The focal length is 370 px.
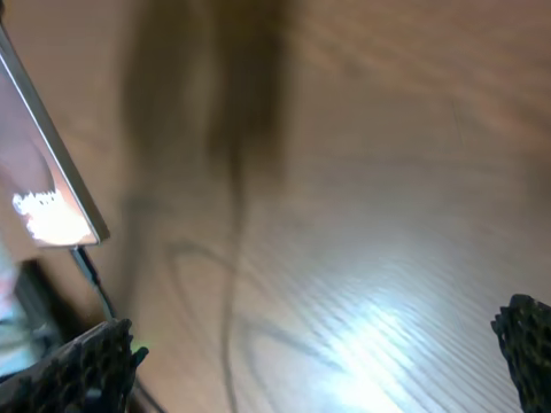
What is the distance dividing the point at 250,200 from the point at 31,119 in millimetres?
164

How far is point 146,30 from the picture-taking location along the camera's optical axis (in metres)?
0.421

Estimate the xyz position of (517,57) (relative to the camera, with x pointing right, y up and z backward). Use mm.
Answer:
(142, 88, -207)

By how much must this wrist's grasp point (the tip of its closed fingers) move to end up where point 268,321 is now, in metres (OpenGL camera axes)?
(-0.012, -0.059, -0.207)

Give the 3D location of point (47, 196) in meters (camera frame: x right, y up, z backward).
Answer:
(-0.134, 0.006, -0.228)

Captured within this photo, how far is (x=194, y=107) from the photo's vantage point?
367 mm

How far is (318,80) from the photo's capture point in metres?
0.287

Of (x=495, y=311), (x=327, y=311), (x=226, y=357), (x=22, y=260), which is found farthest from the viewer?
(x=22, y=260)

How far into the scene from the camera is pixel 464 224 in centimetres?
21.9

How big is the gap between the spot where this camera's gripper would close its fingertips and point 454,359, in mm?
171

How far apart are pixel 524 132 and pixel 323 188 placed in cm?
13.4

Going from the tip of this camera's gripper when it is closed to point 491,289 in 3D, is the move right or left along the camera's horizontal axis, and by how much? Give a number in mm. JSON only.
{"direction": "right", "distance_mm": 120}

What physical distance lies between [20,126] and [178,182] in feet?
0.567

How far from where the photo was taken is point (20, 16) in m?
0.619

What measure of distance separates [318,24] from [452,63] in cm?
11.2

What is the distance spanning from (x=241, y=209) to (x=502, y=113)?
0.681ft

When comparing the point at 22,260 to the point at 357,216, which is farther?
the point at 22,260

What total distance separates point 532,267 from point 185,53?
35.1cm

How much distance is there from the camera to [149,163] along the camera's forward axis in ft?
1.322

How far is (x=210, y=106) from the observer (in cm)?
35.4

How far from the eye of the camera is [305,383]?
0.278 m

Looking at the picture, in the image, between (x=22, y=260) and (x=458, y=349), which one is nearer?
(x=458, y=349)

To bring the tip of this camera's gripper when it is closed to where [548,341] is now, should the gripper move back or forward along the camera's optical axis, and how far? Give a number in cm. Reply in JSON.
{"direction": "back", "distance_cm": 2.4}

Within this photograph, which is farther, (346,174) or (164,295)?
(164,295)

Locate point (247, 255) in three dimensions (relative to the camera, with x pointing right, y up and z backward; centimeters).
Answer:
(-2.3, -4.1, -31.8)

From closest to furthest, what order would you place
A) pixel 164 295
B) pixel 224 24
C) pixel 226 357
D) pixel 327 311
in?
pixel 327 311, pixel 226 357, pixel 224 24, pixel 164 295

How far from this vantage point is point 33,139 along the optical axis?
0.208 metres
